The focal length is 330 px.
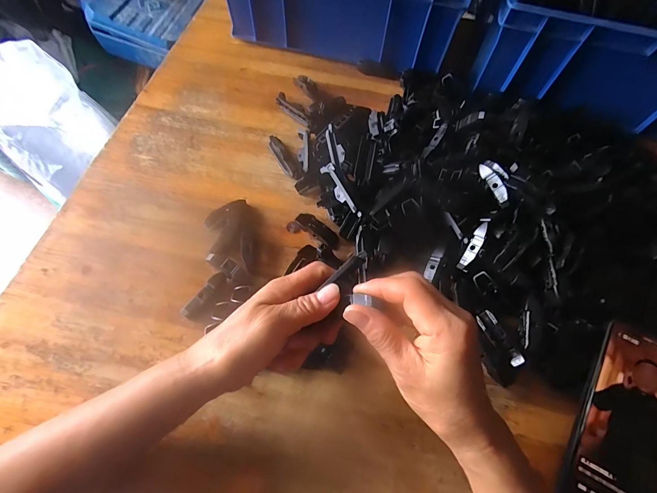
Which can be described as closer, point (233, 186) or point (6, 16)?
point (233, 186)

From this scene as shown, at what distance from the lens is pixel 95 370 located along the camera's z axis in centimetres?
29.1

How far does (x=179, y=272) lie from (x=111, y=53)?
1102mm

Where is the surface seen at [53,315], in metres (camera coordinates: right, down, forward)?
(-0.267, 0.067, 0.316)

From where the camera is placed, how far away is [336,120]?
0.412 metres

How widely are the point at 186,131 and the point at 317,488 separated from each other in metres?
0.420

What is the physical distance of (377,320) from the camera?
0.703 feet

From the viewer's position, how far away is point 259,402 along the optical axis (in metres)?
0.286

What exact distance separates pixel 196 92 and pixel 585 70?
50.6 centimetres

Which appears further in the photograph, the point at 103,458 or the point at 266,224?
the point at 266,224

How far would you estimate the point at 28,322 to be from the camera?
0.317 meters

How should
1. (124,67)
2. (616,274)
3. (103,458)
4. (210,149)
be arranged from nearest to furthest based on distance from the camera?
1. (103,458)
2. (616,274)
3. (210,149)
4. (124,67)

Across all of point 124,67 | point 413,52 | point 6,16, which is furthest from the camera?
point 124,67

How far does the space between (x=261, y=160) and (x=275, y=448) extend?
0.309 meters

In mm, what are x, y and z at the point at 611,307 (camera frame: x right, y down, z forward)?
(269, 58, 308)

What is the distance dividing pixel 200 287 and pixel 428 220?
0.240 meters

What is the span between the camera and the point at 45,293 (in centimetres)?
32.5

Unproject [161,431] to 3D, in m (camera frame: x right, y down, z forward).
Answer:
(-0.117, 0.130, 0.228)

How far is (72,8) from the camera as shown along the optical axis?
1035 mm

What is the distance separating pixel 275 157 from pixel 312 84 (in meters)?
0.138

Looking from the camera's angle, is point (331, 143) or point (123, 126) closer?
point (331, 143)

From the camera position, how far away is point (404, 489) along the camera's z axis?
263mm

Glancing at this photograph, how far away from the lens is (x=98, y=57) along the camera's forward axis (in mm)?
1104
